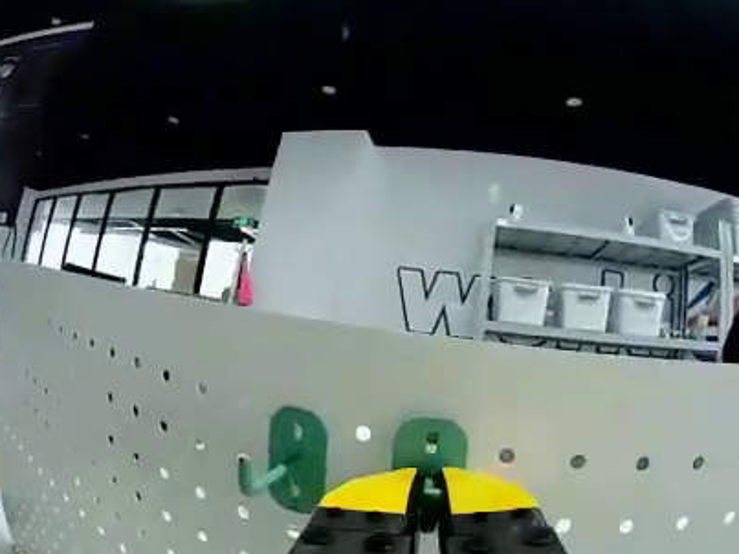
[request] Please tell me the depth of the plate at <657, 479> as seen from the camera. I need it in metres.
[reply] ~0.097 m
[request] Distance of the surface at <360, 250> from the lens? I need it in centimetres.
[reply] ~267.4 cm
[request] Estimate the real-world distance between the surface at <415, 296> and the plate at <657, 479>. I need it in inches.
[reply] ~99.3 in
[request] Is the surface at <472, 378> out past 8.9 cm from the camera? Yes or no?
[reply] Yes
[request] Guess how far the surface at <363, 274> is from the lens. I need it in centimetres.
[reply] ~265.3 cm
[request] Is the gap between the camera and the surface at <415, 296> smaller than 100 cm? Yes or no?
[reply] No
